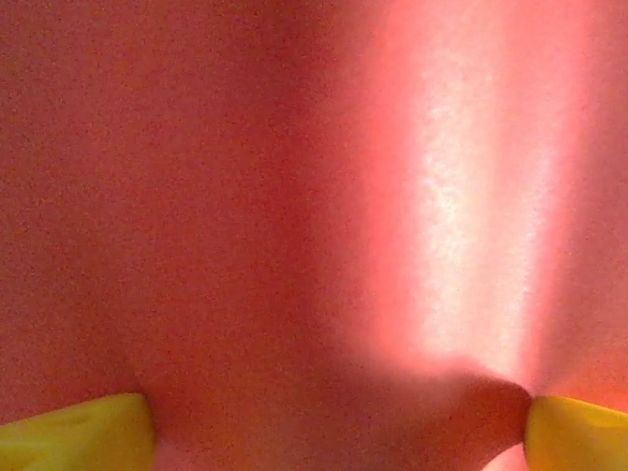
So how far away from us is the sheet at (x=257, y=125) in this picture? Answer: 0.072 metres
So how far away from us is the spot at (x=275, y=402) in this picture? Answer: 0.091 metres
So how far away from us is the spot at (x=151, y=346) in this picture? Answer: 0.087 metres
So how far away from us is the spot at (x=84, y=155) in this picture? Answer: 0.075 metres
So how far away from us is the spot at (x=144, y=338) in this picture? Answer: 0.087 metres
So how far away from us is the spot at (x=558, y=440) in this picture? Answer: 0.079 metres
